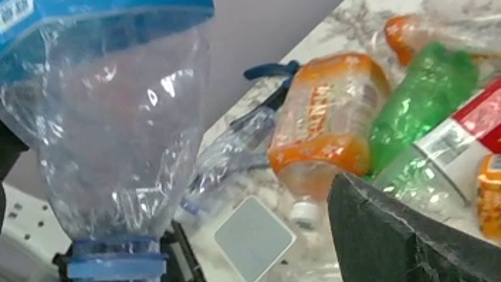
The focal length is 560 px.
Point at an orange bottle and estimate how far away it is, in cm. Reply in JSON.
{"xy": [338, 94], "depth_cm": 56.6}
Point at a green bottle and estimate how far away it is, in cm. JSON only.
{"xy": [442, 77], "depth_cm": 50.1}
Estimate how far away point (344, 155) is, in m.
0.519
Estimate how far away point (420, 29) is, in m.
0.550
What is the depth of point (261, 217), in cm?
59.4
